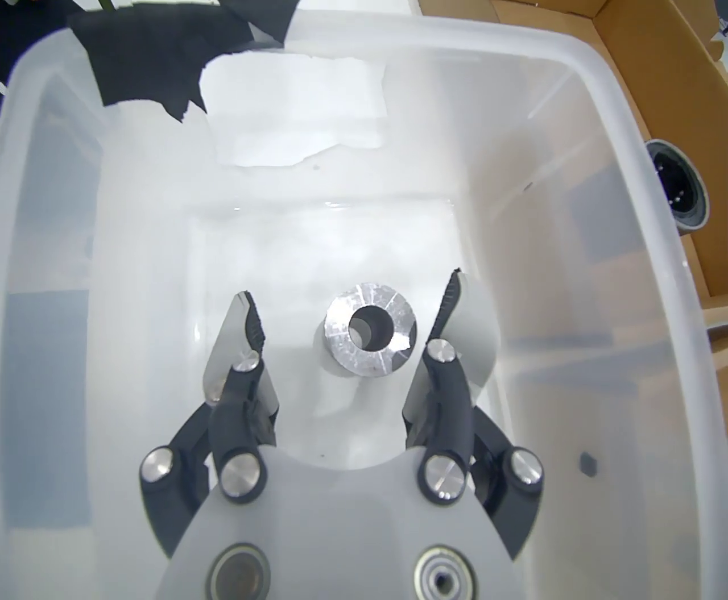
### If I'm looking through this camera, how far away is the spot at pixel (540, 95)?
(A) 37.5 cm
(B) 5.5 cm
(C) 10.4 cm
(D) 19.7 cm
C

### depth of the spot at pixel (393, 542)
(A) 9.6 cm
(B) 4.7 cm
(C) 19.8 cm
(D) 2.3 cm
B

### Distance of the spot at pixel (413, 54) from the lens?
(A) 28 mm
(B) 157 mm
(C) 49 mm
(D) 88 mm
D

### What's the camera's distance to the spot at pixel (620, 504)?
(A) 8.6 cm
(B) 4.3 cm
A

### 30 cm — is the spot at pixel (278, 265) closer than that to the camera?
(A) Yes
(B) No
A

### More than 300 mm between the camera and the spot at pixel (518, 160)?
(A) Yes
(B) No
B

